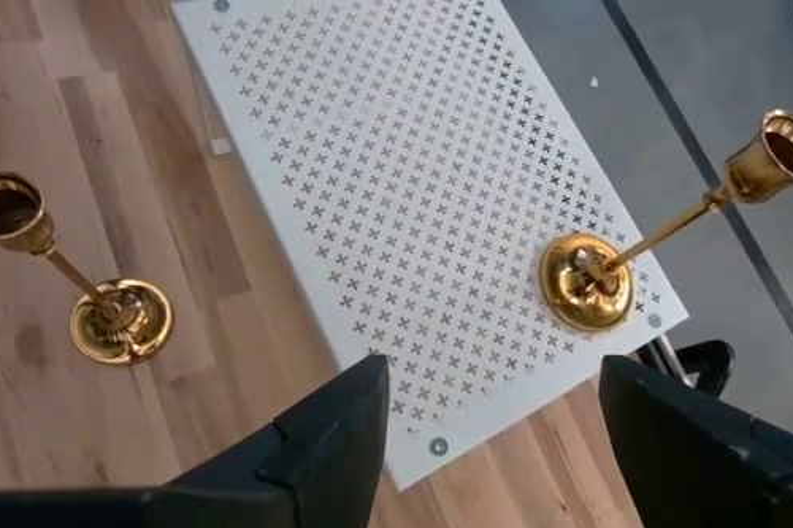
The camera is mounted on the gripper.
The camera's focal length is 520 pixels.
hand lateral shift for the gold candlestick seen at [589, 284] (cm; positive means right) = 7.2
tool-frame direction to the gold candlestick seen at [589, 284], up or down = down
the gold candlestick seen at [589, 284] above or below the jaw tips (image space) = above
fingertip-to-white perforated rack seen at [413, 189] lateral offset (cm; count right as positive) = -3.8
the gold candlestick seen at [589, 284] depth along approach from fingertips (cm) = 20.5
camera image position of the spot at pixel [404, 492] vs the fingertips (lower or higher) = lower
